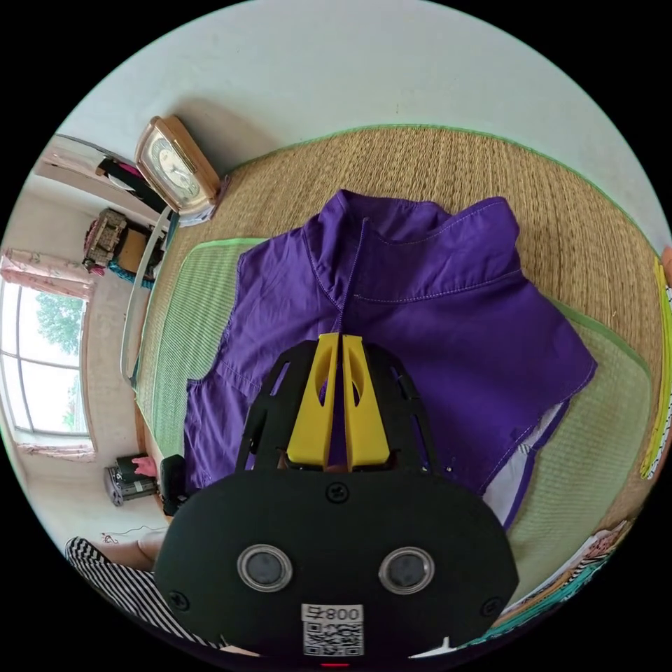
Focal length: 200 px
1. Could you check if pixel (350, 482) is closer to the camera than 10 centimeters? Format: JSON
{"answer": true}
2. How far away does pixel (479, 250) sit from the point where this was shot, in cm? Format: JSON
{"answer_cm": 12.9}
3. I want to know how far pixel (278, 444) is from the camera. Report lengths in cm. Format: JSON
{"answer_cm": 6.1}
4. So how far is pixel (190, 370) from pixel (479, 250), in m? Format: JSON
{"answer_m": 0.494}
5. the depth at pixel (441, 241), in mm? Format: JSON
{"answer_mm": 153}
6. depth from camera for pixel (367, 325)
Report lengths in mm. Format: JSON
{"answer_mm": 174}
